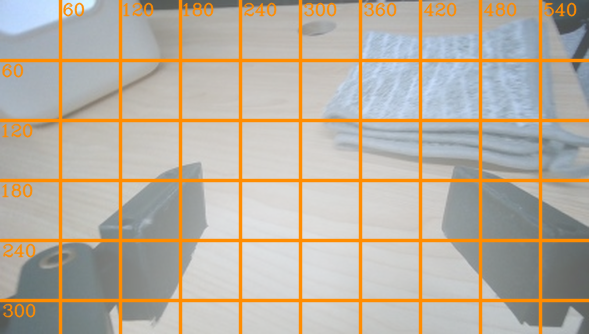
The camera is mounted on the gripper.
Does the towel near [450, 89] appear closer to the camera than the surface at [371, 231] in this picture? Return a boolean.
false
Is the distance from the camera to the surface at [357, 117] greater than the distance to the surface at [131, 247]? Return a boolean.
true
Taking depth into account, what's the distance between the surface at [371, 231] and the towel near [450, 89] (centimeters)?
About 12.5 cm apart.
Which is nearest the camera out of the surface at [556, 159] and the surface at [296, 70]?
The surface at [556, 159] is the nearer one.
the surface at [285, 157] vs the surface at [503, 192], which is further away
Looks like the surface at [285, 157].
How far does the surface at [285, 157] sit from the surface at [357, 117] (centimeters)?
Roughly 5.9 cm.
